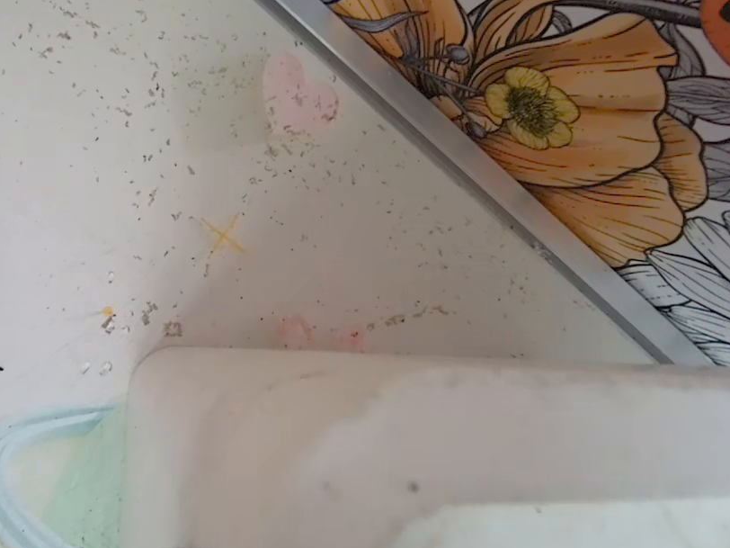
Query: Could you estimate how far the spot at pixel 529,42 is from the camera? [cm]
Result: 33.1 centimeters
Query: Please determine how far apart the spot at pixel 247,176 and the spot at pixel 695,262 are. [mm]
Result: 270 millimeters
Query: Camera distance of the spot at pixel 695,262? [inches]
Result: 15.5 inches
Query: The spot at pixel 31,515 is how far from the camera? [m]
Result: 0.277 meters
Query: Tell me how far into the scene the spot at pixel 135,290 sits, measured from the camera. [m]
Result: 0.309 meters
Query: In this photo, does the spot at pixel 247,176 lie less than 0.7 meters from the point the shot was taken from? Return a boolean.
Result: true
